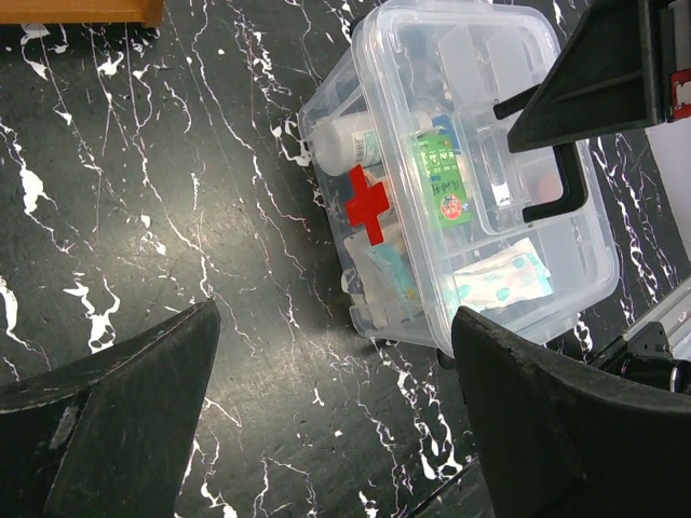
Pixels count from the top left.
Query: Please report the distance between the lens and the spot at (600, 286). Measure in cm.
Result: 30.4
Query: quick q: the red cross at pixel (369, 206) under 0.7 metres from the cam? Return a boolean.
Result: True
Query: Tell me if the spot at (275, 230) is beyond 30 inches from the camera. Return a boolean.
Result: False
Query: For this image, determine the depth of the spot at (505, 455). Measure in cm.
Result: 10.1
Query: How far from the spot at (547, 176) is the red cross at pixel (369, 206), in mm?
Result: 128
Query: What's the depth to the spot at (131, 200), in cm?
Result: 28.8
